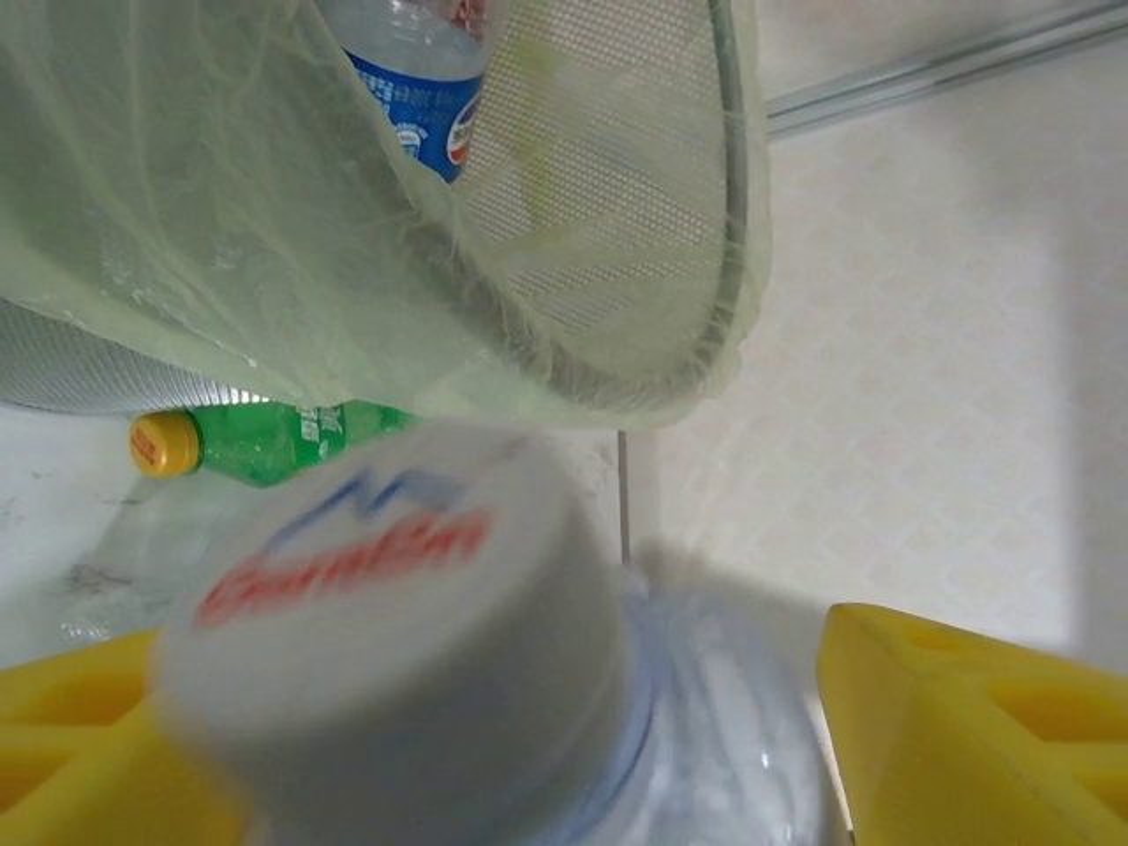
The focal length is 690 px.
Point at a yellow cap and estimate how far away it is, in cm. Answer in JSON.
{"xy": [163, 439], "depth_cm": 30.7}
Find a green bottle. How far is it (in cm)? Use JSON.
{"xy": [265, 441], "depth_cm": 34.4}
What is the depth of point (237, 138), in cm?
10.0
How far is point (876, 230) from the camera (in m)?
0.730
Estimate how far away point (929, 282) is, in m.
0.698
